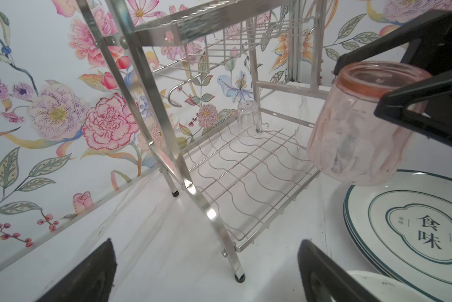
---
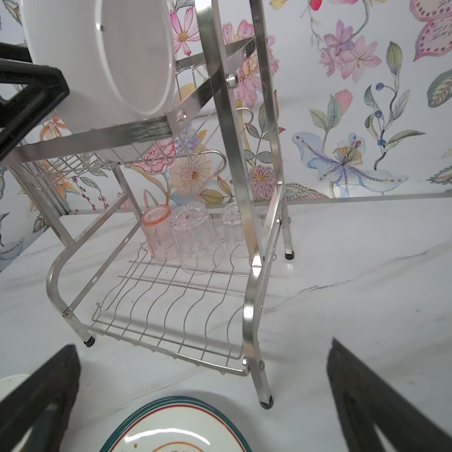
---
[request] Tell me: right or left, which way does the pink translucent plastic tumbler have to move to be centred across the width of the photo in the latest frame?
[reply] right
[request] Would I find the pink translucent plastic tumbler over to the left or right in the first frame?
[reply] right
